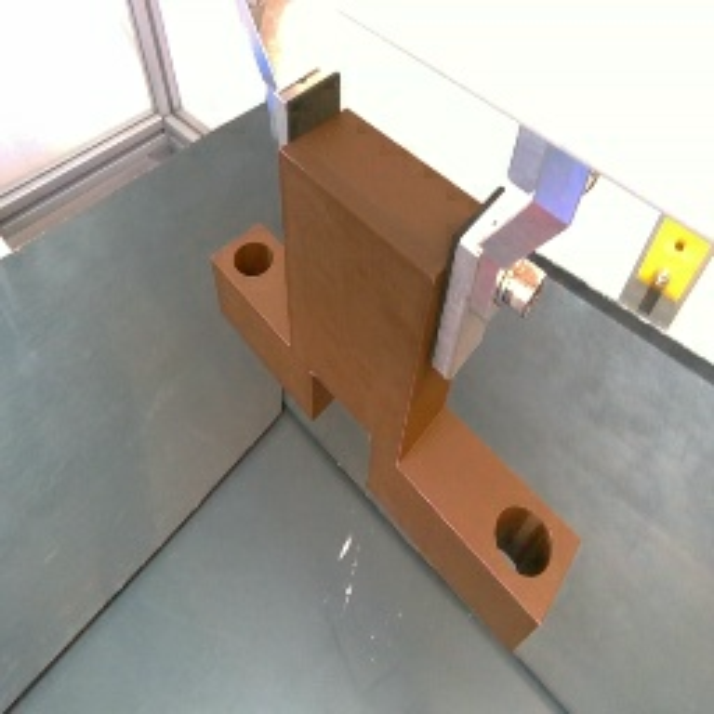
Q: what is distance of the spot at (347, 670) to the camera
Round it. Tell me briefly.
A: It's about 33 cm away.
Q: What's the depth of the spot at (603, 656) in this frame? Round it. Tell me briefly.
A: Around 30 cm.
Q: How much farther from the camera is the spot at (40, 257) than the spot at (648, 93)? Round it. Tell me briefly.
A: 27 cm.
Q: which one closer to camera, the spot at (20, 99) or the spot at (204, 637)? Tell me briefly.
A: The spot at (204, 637), I think.
